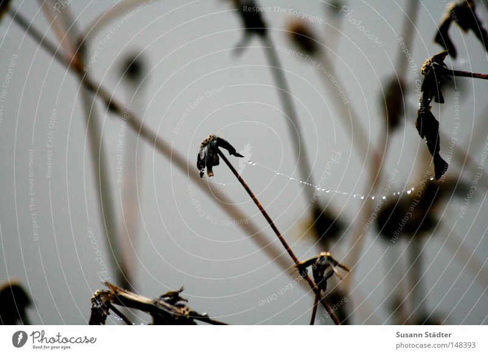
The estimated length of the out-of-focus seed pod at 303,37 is 2.2 cm.
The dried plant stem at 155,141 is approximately 0.6 cm in width.
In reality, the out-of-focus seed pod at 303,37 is 1.2 cm wide.
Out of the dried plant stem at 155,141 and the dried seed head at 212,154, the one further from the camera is the dried plant stem.
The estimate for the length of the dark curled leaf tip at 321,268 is 2.4 cm.
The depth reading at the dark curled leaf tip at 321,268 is 32.9 cm.
